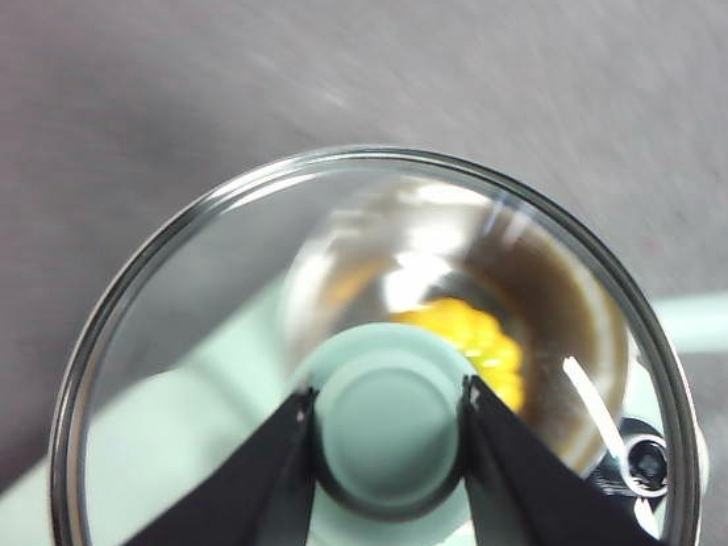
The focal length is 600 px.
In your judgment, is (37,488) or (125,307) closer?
(125,307)

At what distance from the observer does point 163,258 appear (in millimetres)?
151

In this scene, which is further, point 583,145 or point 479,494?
point 583,145

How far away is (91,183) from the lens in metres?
0.417

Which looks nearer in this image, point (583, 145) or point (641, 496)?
point (641, 496)

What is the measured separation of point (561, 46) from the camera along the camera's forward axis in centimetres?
49.1

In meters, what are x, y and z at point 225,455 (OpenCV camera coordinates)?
(-0.065, 0.086, 0.288)

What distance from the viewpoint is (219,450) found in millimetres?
289

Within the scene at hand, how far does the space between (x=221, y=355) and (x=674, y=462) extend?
239mm

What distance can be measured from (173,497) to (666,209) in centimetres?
39.3

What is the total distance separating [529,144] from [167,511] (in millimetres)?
430

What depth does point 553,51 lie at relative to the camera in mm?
488

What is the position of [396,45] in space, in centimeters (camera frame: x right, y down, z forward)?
(2.6, -18.3, 47.6)

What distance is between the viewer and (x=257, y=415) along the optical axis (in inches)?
12.48

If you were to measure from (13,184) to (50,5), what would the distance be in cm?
15.2

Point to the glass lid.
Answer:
(209, 337)

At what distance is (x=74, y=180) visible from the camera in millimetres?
417

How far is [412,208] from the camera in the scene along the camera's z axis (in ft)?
0.573
